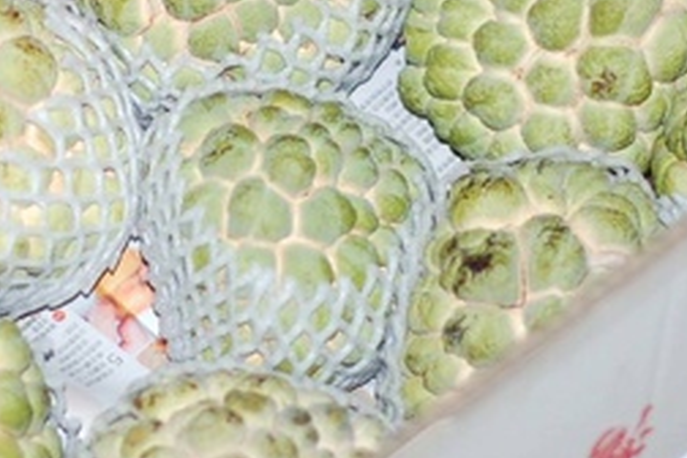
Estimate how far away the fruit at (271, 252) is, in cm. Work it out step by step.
Edges: (289, 87), (291, 374)
Physical size ~ 8.9 cm
Size in pixels = sqrt((291 - 289)**2 + (374 - 87)**2) = 287 px
Focal length ~ 3410 px
Depth = focal length * physical size / size in pixels = 3410 * 8.9 / 287 = 105.7 cm
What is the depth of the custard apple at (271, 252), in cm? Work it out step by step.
Edges: (288, 87), (288, 373)
Physical size ~ 8.9 cm
Size in pixels = 373 - 87 = 286 px
Depth = focal length * physical size / size in pixels = 3410 * 8.9 / 286 = 106.1 cm
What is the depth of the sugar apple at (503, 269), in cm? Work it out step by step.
Edges: (379, 395), (644, 179)
Physical size ~ 10.6 cm
Size in pixels = sqrt((644 - 379)**2 + (395 - 179)**2) = 342 px
Depth = focal length * physical size / size in pixels = 3410 * 10.6 / 342 = 105.7 cm
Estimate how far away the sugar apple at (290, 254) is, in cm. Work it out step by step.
Edges: (290, 88), (290, 374)
Physical size ~ 8.9 cm
Size in pixels = 374 - 88 = 286 px
Depth = focal length * physical size / size in pixels = 3410 * 8.9 / 286 = 106.1 cm
